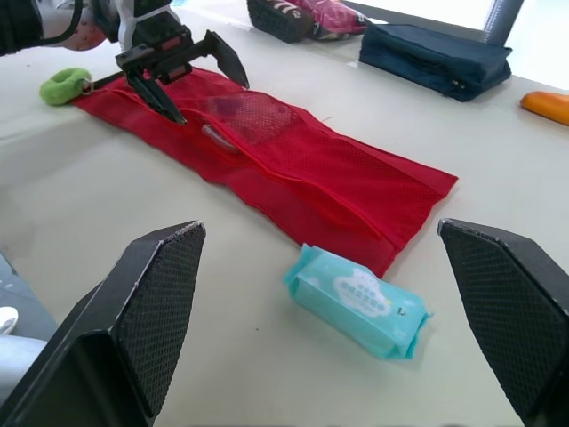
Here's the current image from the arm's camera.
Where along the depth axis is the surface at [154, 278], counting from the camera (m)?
The camera is 0.070 meters from the surface at [154, 278].
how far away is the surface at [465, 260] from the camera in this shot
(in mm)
Close to 89 millimeters.
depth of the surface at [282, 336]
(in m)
The depth is 0.227 meters.
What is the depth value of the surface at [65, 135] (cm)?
It's about 40.0 centimeters away.
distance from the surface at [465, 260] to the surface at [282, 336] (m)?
About 0.162 meters apart.
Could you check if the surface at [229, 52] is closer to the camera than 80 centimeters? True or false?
true
